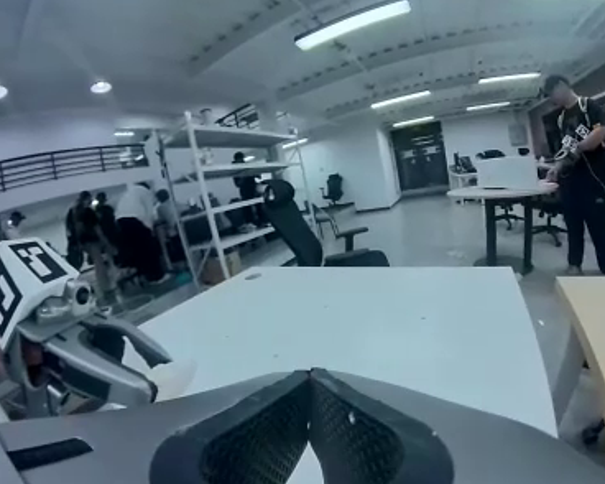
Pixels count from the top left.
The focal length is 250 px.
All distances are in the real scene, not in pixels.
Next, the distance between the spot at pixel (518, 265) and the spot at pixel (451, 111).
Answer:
It comes to 414.1 centimetres.
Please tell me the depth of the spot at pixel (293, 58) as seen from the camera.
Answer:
It's 304.6 centimetres away.
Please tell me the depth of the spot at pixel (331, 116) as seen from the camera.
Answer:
About 493.4 centimetres from the camera.
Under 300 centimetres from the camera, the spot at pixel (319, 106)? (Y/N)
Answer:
N
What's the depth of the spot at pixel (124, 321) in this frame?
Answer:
Somewhere near 22.6 centimetres.
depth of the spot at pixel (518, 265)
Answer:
184.1 centimetres from the camera.
